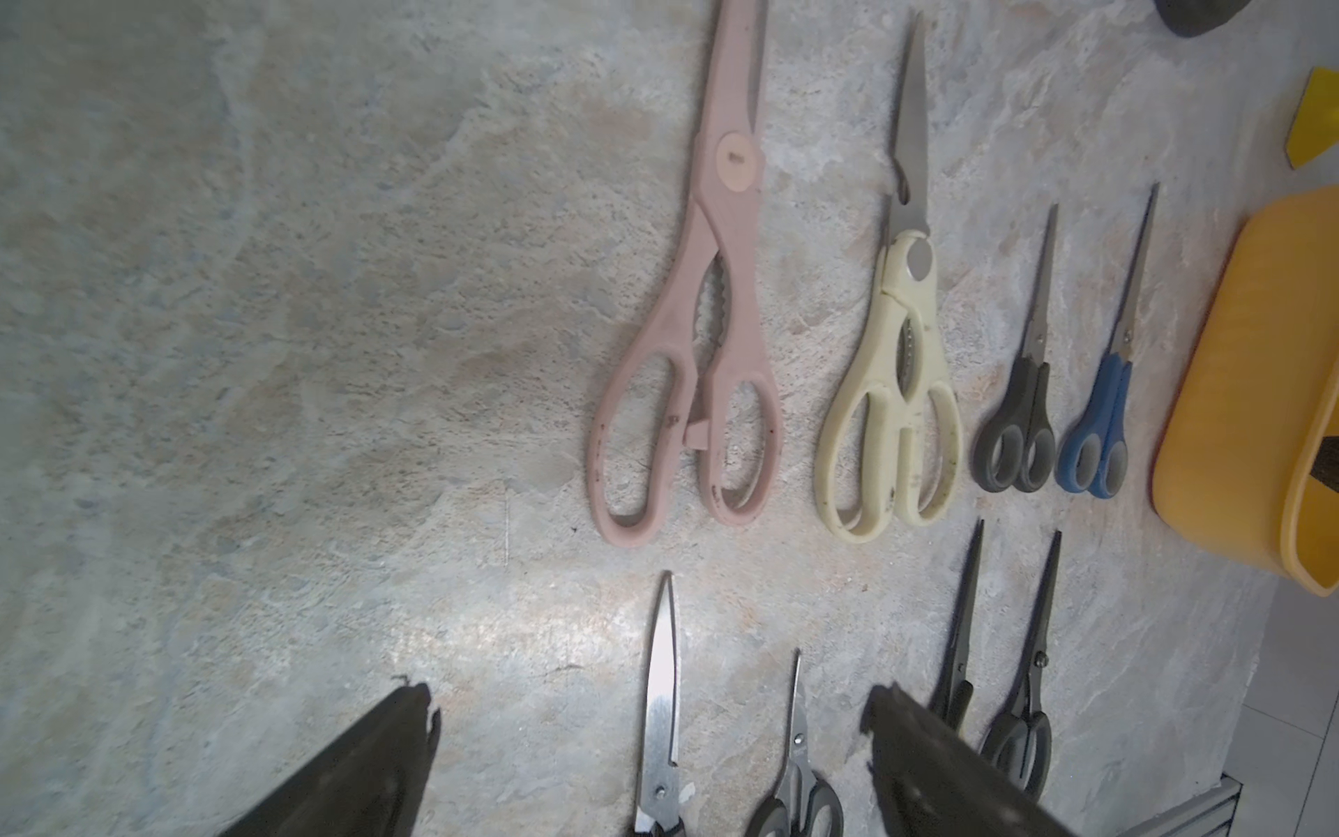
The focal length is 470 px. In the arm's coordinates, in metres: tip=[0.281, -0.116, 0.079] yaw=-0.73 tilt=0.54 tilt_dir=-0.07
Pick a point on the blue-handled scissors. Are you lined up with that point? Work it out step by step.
Blue-handled scissors: at (1095, 455)
Going straight down, the gripper lands at: (564, 572)
Offset right in the image ≈ 0.310 m
Offset up in the image ≈ 0.015 m
Image right, in the arm's axes = (cos(yaw), sin(yaw)) = (cos(-0.73), sin(-0.73)) = (0.745, -0.667)
Image up, in the arm's axes = (-sin(yaw), cos(yaw)) = (0.667, 0.745)
Move = offset right × image right + offset up × image up = 0.310 × (0.745, -0.667) + 0.015 × (0.667, 0.745) = (0.241, -0.196) m
Goal = tip + move = (0.281, -0.116) + (0.241, -0.196) = (0.522, -0.312) m
Distance to move = √(0.241² + (-0.196)²) = 0.311 m
Lined up (within 0.02 m)? 0.311 ≥ 0.02, so no
